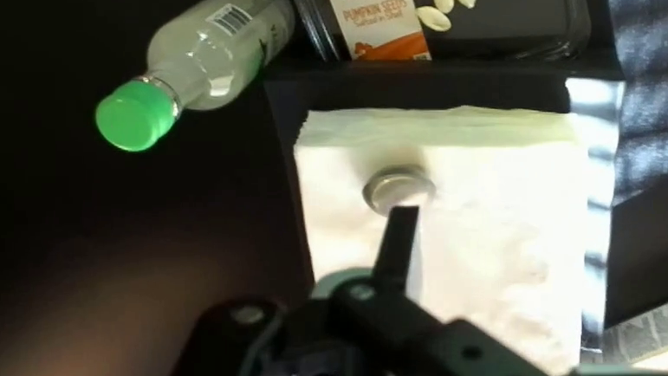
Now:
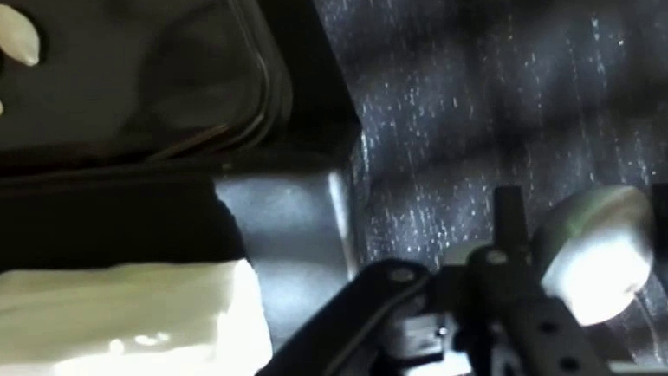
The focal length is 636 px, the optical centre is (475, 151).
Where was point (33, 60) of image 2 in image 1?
[471, 5]
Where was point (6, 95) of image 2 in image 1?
[453, 20]
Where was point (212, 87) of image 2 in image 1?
[549, 25]
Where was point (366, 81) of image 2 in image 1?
[624, 28]
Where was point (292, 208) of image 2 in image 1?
[599, 93]
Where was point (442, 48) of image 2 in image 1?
[665, 16]
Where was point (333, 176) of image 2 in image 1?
[621, 82]
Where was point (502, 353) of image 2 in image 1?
on the gripper
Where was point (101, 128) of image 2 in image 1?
[492, 39]
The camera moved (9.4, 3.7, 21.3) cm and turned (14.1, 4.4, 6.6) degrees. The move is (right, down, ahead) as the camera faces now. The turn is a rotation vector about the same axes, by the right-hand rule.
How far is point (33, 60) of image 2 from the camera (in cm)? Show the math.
In image 1: (471, 5)
Lens distortion: small
With the camera's turn undone = (471, 5) rotated by (-14.1, -4.4, -6.6) degrees = (415, 168)
Shift in x = 415 - 33 = 382 px
Pixels from centre = 415 - 475 = -60 px
Depth = (focal length × move right - pixels from centre × move ahead) / shift = (636 × 9.4 - (-60) × 21.3) / 382 = (5978.4 - (-1278)) / 382 = 7256.4 / 382 = 19.0 cm
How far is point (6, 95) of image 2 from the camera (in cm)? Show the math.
In image 1: (453, 20)
Lens distortion: small
With the camera's turn undone = (453, 20) rotated by (-14.1, -4.4, -6.6) degrees = (399, 184)
Shift in x = 399 - 6 = 393 px
Pixels from centre = 399 - 475 = -76 px
Depth = (focal length × move right - pixels from centre × move ahead) / shift = (636 × 9.4 - (-76) × 21.3) / 393 = (5978.4 - (-1618.8)) / 393 = 7597.2 / 393 = 19.3 cm
